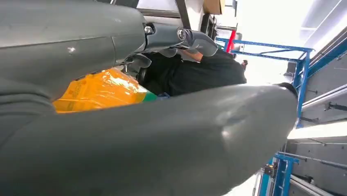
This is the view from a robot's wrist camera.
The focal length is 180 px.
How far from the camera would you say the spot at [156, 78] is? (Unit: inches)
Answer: I'd estimate 51.1in.
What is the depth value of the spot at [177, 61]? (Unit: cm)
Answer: The depth is 127.7cm.
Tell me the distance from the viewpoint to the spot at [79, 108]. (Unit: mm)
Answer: Estimated at 390mm.
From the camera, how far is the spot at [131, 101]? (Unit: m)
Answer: It's 0.595m away.
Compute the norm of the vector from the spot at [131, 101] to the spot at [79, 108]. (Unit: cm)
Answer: 21.6cm
